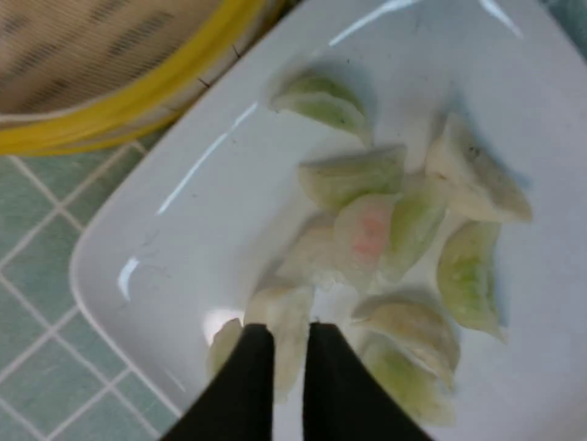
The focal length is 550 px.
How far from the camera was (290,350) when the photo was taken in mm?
254

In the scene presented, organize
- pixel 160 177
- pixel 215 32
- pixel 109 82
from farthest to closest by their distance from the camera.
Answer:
1. pixel 160 177
2. pixel 109 82
3. pixel 215 32

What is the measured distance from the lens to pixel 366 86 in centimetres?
25.1

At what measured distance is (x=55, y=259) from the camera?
27.3cm

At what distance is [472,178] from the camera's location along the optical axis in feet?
0.819

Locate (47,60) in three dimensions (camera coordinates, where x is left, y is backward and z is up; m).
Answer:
(0.098, -0.219, 0.064)

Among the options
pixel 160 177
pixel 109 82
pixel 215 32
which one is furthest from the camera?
pixel 160 177

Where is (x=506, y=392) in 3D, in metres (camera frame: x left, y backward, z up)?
(-0.106, -0.277, -0.085)

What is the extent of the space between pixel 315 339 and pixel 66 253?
205 millimetres

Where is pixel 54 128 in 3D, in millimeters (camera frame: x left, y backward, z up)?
(85, -195, 33)

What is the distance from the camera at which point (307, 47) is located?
235 millimetres

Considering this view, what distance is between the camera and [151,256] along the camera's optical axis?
10.21 inches

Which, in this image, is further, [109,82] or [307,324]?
[307,324]

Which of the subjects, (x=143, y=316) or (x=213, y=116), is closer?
(x=213, y=116)

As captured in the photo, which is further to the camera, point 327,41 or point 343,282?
point 343,282

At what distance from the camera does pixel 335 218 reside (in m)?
0.258

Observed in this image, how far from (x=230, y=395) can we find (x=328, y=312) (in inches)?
7.02

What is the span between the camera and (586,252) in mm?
270

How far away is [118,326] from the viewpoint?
255 mm

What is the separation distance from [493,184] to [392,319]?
0.077m

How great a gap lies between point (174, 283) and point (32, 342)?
8.3cm

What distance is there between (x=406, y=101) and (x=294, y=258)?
0.088 metres

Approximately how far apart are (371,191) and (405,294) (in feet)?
0.171
